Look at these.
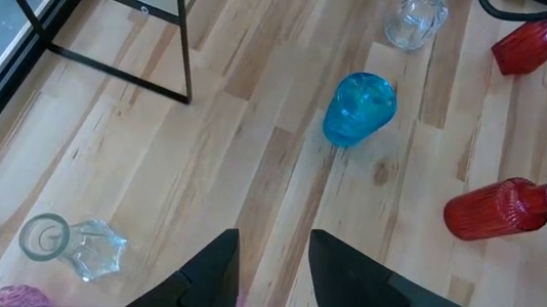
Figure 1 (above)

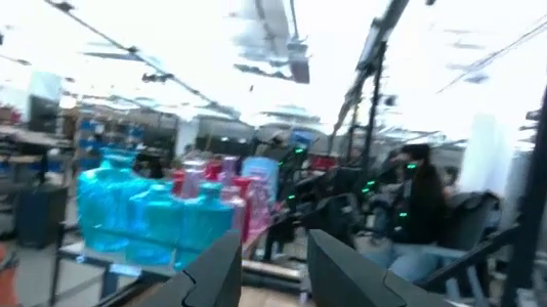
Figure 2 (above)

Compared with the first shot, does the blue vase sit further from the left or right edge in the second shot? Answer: right
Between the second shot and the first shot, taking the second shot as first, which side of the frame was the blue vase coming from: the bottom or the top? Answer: the bottom
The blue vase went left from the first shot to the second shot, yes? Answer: yes
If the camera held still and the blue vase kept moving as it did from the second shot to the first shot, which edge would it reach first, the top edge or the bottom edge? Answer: the top edge
